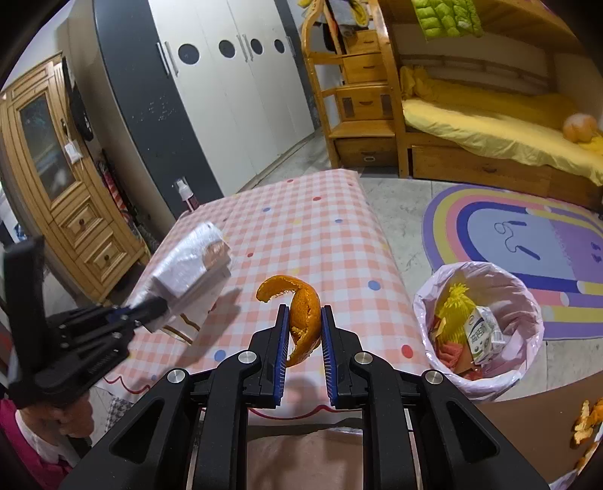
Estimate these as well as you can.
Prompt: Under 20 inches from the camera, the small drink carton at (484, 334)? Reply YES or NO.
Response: YES.

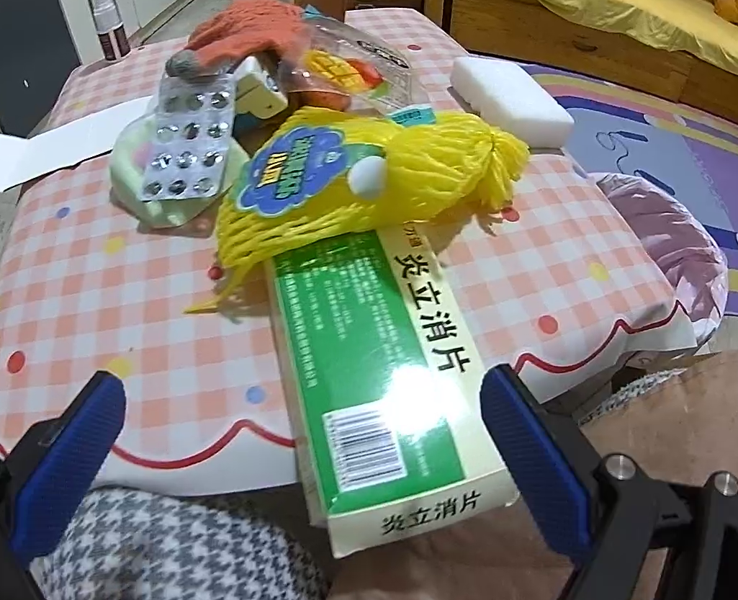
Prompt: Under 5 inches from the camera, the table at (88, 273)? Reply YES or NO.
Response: NO.

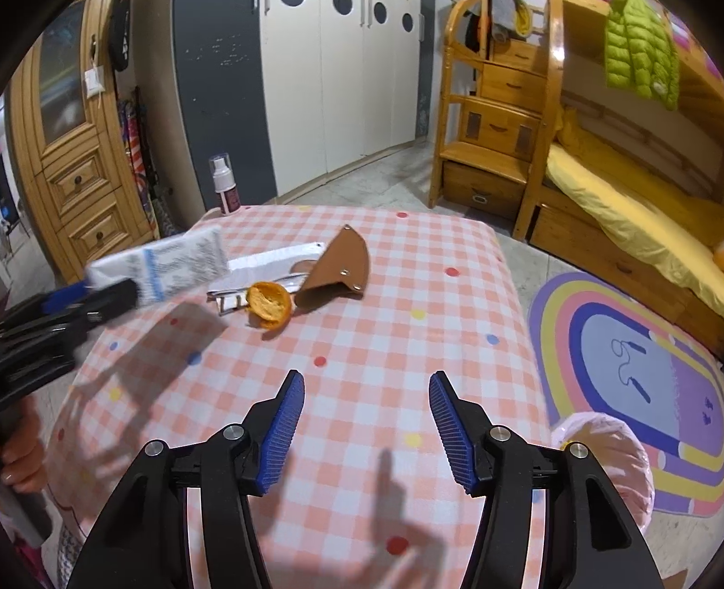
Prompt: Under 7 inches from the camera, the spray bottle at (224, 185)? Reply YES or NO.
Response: NO.

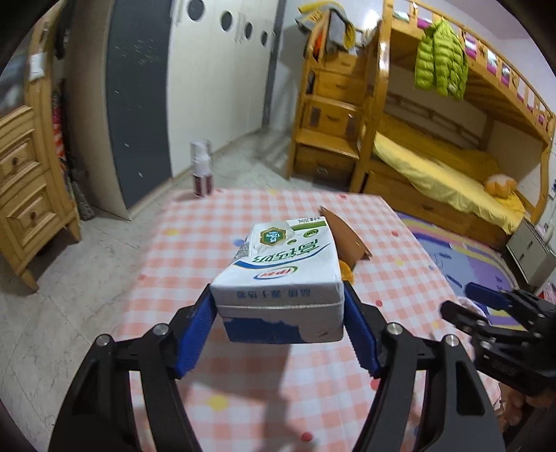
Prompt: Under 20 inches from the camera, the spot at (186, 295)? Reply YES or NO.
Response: YES.

